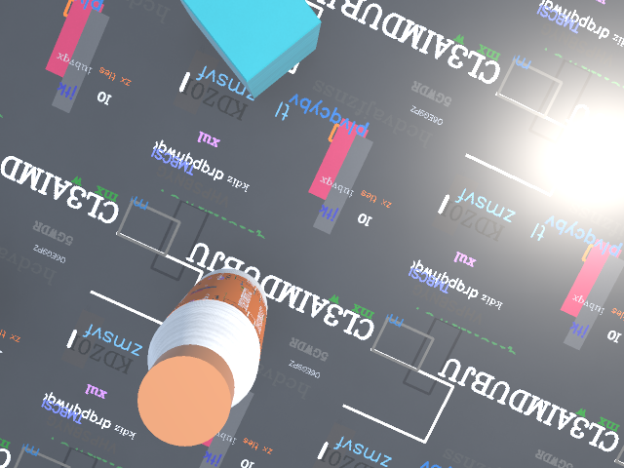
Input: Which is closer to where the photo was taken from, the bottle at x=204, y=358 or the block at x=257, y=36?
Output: bottle
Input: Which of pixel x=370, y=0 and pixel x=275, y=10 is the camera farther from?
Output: pixel x=370, y=0
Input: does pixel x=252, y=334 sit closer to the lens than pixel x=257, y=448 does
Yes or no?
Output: Yes.
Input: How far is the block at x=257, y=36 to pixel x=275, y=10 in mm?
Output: 13
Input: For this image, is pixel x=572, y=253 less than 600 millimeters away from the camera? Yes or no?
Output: Yes.
